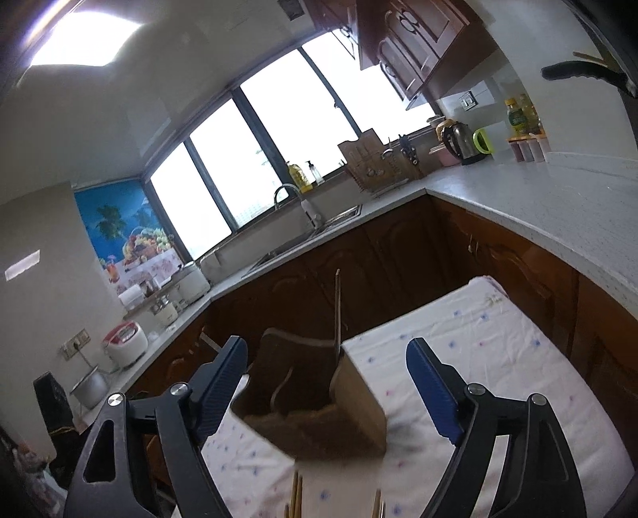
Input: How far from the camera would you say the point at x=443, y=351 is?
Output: Approximately 30.0 cm.
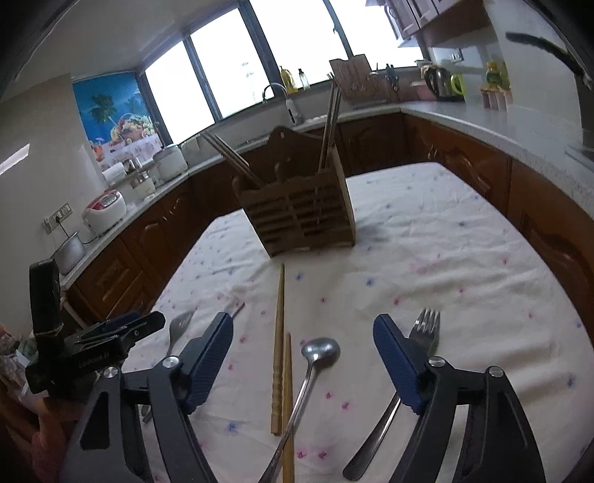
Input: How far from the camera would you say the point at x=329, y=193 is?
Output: Approximately 25.7 cm.
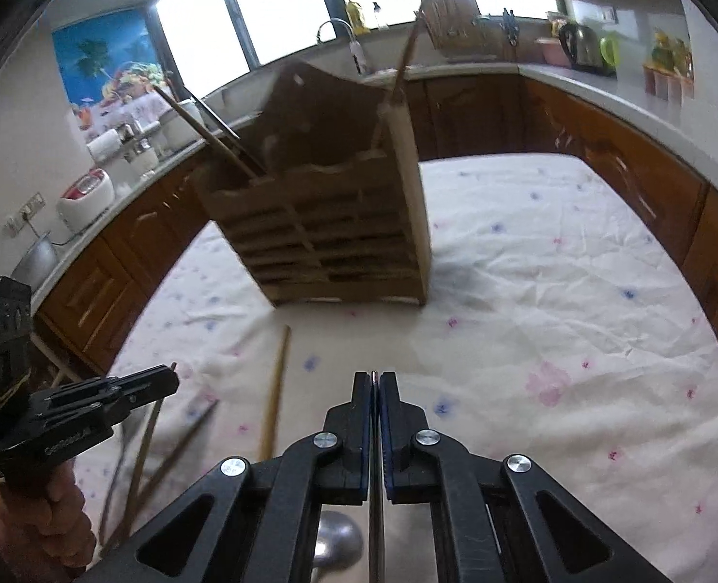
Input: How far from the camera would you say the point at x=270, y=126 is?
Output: Approximately 18.4 cm.
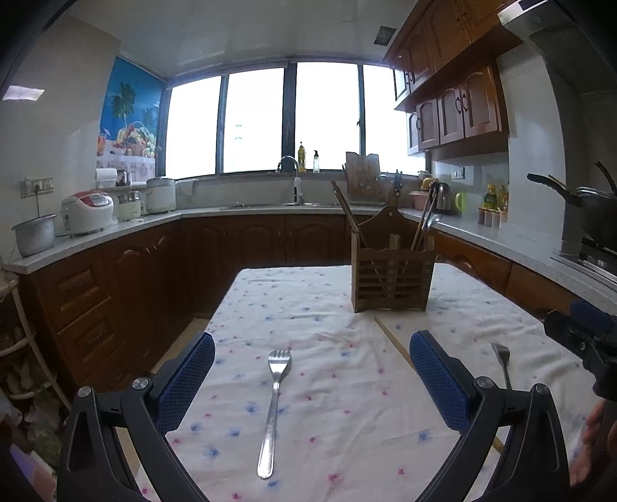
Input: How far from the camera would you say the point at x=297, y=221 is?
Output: Approximately 130.6 cm.
